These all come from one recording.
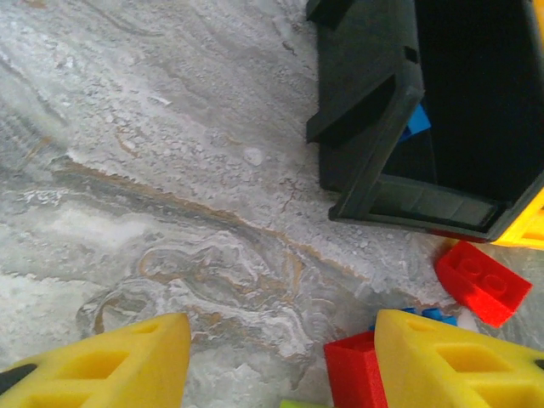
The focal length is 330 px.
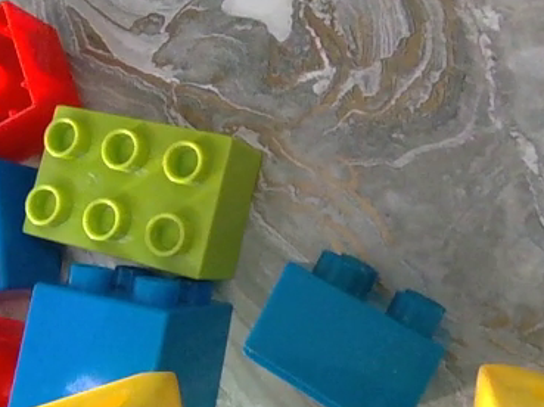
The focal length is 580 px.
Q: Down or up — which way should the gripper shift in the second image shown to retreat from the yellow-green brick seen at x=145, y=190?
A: down
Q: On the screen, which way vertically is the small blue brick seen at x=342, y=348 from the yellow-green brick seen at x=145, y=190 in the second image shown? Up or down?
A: down
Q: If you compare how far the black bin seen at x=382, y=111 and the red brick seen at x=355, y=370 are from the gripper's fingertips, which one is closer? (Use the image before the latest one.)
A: the red brick
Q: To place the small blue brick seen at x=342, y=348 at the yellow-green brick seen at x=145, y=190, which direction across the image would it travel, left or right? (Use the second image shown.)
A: left
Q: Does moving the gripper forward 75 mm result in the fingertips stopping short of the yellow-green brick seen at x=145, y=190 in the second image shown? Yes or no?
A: no
